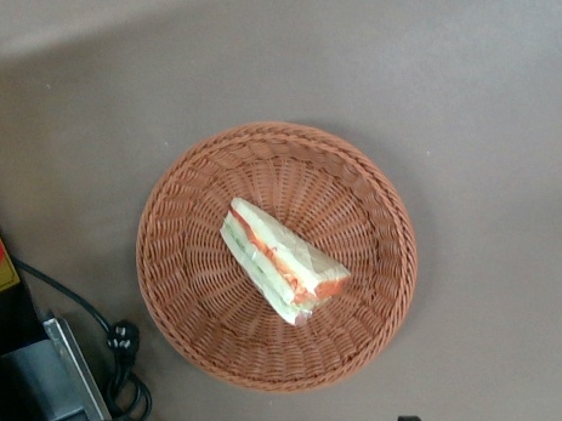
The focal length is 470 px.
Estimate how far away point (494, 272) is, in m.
0.544
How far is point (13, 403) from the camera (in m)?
0.461
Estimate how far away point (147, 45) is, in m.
0.489
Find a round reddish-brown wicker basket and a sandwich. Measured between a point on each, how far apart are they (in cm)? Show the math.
Round reddish-brown wicker basket: pixel (169, 301), depth ≈ 50.7 cm
Sandwich: pixel (283, 262), depth ≈ 44.8 cm
Gap in the image plane ≈ 13.6 cm
Depth gap = 50.7 − 44.8 = 5.9 cm
Distance = √(gap in the image plane² + depth gap²) = √(13.6² + 5.9²) = 14.8 cm
